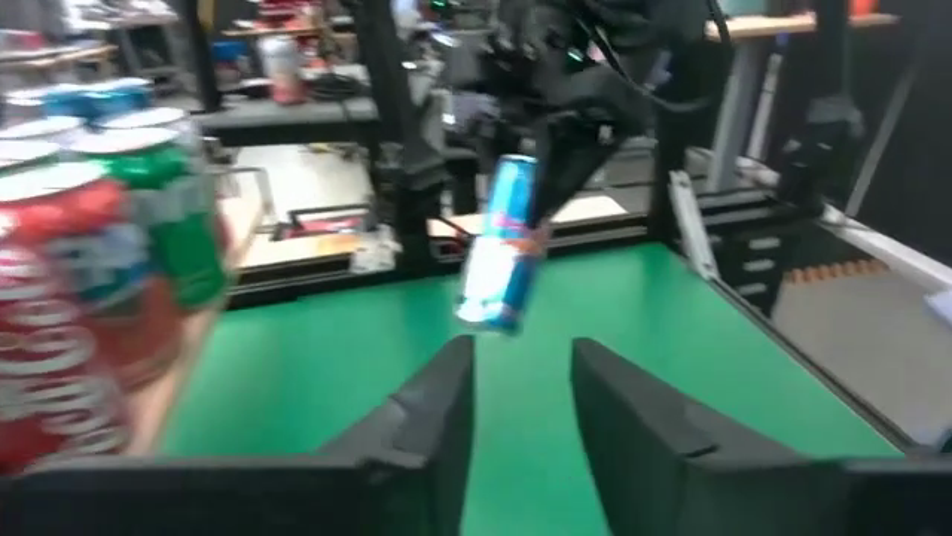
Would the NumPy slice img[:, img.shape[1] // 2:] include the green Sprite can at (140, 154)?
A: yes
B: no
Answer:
B
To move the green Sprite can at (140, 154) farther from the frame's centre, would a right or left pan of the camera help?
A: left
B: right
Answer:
B
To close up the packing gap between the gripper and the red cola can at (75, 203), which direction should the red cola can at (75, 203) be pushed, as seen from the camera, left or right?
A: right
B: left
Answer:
A
